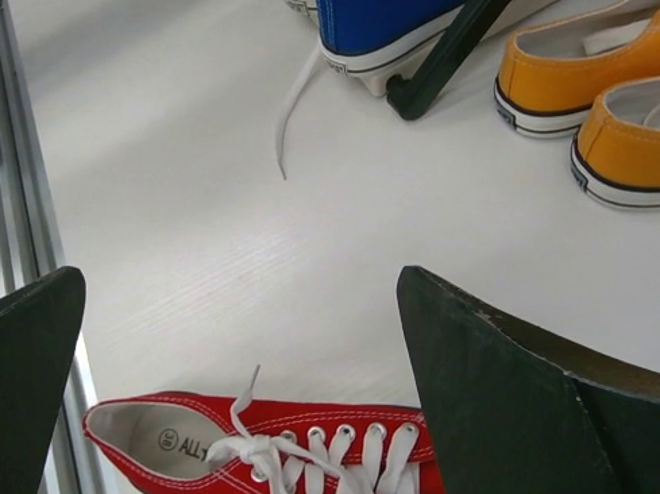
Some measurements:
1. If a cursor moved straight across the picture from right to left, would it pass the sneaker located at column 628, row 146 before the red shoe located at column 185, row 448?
yes
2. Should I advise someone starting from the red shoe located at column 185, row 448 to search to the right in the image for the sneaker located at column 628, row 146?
yes
